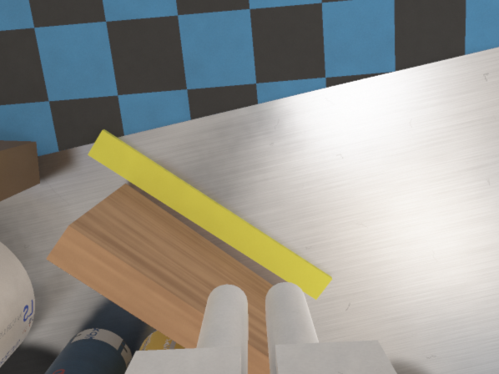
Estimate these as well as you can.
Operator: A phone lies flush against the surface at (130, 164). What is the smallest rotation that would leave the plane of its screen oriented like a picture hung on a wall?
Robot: 90°.
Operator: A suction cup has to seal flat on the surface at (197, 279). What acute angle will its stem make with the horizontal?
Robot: 0°.
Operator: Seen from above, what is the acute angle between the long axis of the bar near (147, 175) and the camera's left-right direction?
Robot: 34°.
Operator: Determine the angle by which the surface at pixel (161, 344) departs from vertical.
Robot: 0°.
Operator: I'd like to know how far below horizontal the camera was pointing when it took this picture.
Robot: 77°.
